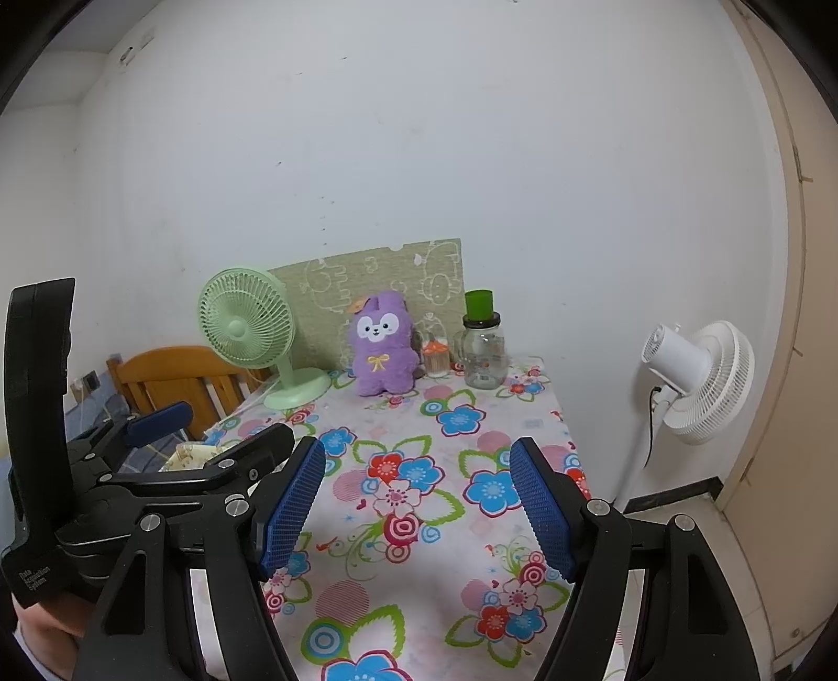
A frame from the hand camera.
Looking at a see-through print of this image from the printed side, is the purple plush rabbit @ (381, 345) to the right or left of the green desk fan @ (251, 334)?
A. left B. right
Answer: B
Filling the blank in 'the purple plush rabbit @ (381, 345) is to the ___ of the green desk fan @ (251, 334)', which word makes it false, right or left?
A. left B. right
Answer: A
